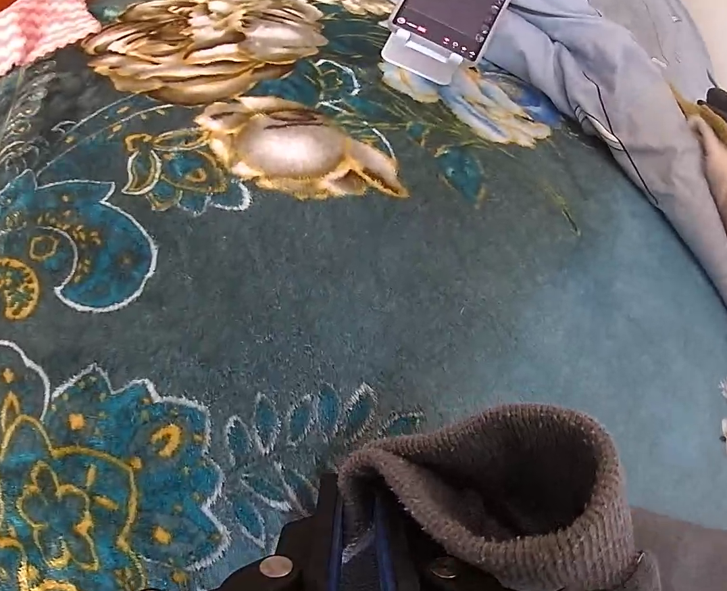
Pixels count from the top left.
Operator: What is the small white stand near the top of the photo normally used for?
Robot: It is used to prop up a device such as a phone so its screen can be seen.
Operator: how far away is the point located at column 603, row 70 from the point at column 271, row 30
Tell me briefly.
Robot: 30.0 cm or so.
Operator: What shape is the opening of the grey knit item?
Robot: Roughly oval
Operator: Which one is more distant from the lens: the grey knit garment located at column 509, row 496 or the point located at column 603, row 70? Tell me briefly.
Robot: Probably the point located at column 603, row 70.
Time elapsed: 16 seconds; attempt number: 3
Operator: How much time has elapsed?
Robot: 16 seconds
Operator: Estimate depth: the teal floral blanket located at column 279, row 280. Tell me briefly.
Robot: Around 19.1 cm.
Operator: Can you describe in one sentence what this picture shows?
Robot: A black gripper holds a grey knit item over a teal blanket with a floral pattern, with a screen device on a white stand and some clothing near the top.
